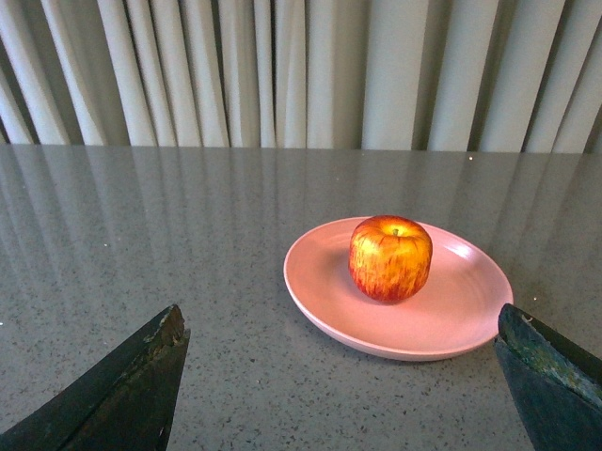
(1) If you had to point to where the plate at 450,318 is, would you point left or right of centre? Return JSON.
Solution: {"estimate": "right"}
(2) To centre the plate at 450,318 by trimming the frame, which side should I trim, right or left? Return JSON.
Solution: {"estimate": "left"}
